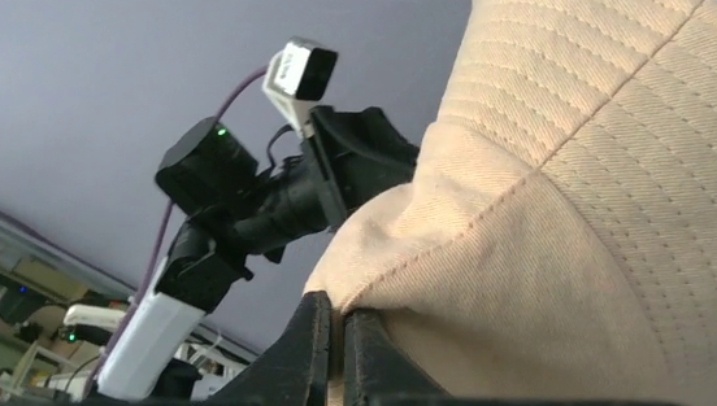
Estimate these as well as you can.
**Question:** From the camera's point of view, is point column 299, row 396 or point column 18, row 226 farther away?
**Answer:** point column 18, row 226

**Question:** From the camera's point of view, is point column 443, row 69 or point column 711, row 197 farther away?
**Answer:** point column 443, row 69

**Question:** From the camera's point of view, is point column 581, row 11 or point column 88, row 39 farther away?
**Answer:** point column 88, row 39

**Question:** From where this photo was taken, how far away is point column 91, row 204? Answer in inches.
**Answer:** about 32.1 in

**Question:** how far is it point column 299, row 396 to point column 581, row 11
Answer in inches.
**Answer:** about 4.2 in

